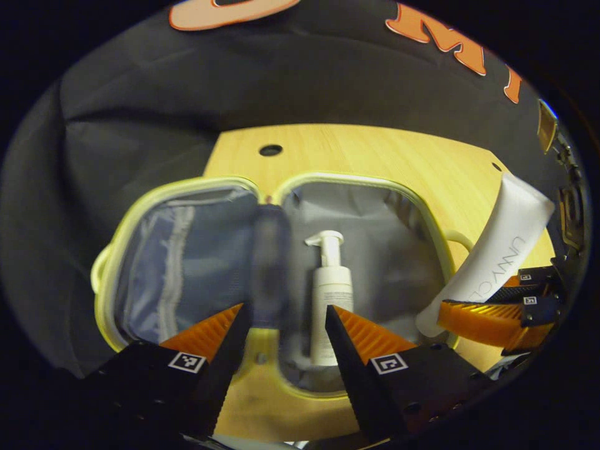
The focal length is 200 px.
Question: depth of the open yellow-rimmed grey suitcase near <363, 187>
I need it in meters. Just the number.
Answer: 0.297

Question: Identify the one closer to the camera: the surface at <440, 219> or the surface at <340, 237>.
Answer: surface at <340, 237>

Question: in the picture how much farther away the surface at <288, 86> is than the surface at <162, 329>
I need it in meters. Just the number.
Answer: 0.200

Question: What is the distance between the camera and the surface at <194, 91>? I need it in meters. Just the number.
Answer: 0.327

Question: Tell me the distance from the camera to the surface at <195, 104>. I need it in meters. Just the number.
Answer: 0.369

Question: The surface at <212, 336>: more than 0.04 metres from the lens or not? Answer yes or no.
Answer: Yes.

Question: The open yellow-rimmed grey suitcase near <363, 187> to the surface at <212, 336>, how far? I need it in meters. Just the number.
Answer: 0.291

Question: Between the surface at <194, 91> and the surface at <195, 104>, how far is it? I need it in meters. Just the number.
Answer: 0.047

